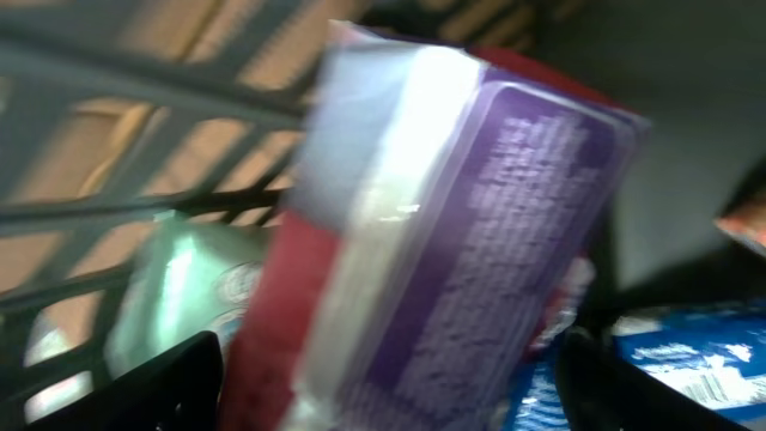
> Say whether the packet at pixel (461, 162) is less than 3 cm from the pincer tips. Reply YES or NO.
NO
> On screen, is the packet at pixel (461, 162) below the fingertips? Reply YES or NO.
NO
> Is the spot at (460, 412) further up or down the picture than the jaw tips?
down
